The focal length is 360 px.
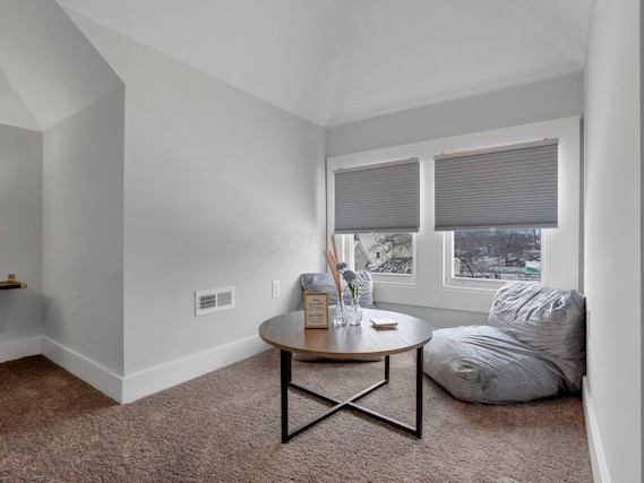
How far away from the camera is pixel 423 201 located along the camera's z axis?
3.22 metres

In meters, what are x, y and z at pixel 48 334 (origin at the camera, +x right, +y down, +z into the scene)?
(-2.29, 0.78, 2.96)

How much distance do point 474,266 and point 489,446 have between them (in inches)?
63.9

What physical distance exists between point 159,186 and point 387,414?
1983 mm

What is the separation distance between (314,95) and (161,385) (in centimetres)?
271

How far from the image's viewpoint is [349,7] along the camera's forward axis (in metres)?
2.73

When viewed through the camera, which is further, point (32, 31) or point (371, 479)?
point (32, 31)

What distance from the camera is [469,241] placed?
3083 mm

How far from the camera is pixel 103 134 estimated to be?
232cm

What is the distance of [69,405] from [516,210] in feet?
10.8

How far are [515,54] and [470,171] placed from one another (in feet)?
2.86

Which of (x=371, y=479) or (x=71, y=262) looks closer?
(x=371, y=479)

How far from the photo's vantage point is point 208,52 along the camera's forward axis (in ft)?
8.16

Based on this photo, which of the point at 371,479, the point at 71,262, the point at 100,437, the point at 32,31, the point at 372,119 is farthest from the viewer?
the point at 372,119

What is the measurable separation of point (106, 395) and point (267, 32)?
2.70m

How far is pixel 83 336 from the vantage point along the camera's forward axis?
8.28 ft

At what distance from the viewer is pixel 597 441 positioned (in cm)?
149

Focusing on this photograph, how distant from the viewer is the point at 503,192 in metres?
2.81

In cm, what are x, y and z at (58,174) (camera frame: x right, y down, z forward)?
(-210, -53, 281)

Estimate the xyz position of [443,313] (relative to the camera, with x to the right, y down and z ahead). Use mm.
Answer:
(1046, 626, 3107)

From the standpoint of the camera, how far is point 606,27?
1.39 meters

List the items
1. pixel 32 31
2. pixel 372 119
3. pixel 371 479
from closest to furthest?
pixel 371 479 → pixel 32 31 → pixel 372 119

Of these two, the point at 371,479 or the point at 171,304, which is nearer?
the point at 371,479
